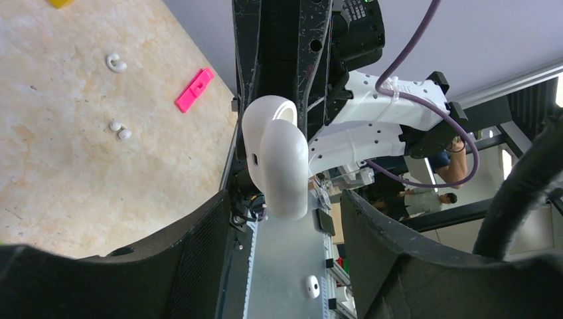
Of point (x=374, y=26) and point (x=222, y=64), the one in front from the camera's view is point (x=374, y=26).
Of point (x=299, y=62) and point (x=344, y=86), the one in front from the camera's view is point (x=299, y=62).
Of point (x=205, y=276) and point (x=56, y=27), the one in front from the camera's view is point (x=205, y=276).
